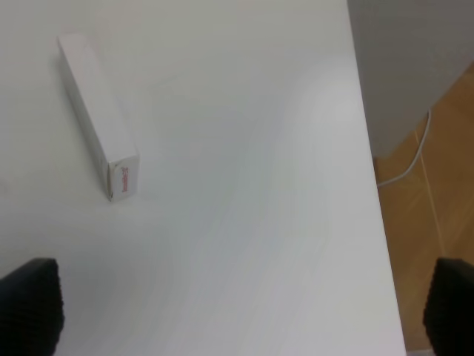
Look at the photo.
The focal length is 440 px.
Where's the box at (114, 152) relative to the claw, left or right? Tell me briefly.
Left, judging by the image.
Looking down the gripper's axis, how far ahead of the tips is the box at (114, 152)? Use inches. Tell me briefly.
Estimated 10.7 in.
